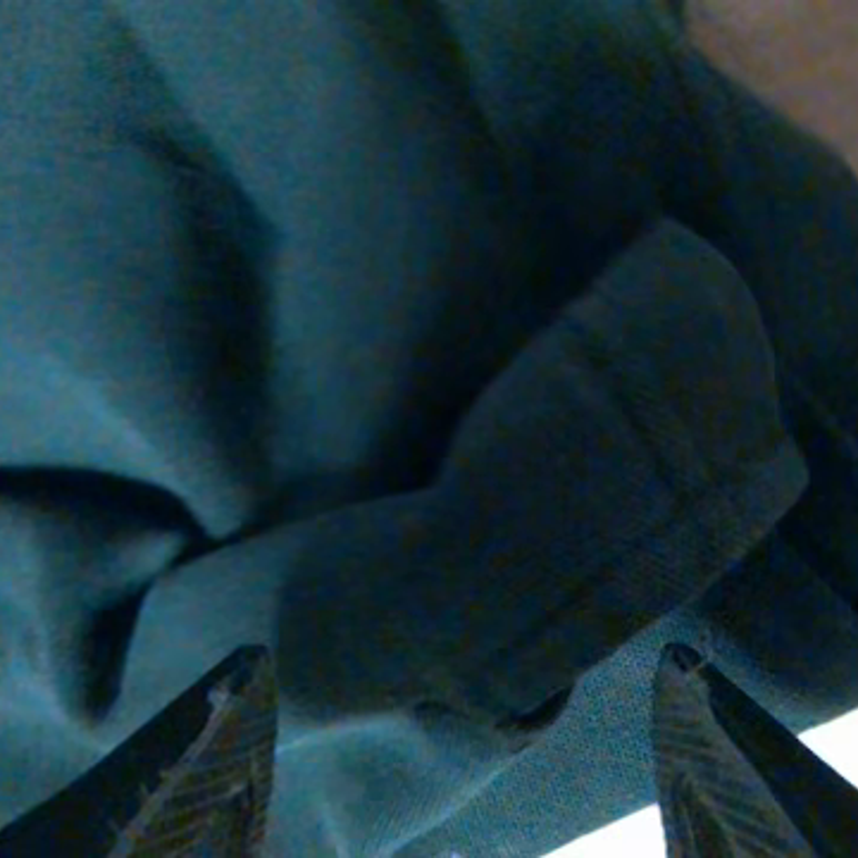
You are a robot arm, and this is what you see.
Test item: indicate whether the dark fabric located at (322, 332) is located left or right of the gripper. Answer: Left for the dark fabric located at (322, 332).
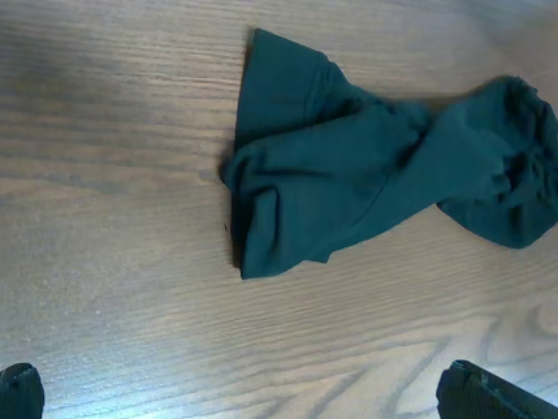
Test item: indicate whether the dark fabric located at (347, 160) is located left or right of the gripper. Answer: Right for the dark fabric located at (347, 160).
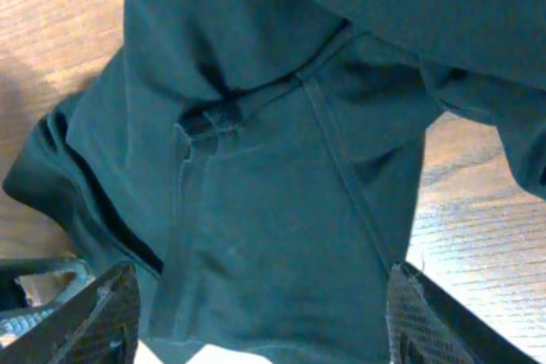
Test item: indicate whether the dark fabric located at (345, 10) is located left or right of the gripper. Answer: Right for the dark fabric located at (345, 10).
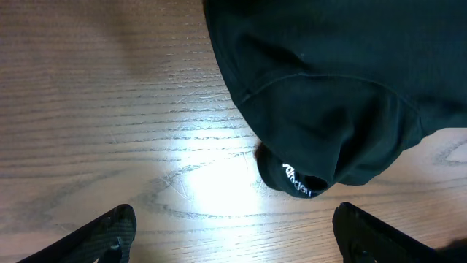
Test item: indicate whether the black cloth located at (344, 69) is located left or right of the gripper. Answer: Right for the black cloth located at (344, 69).
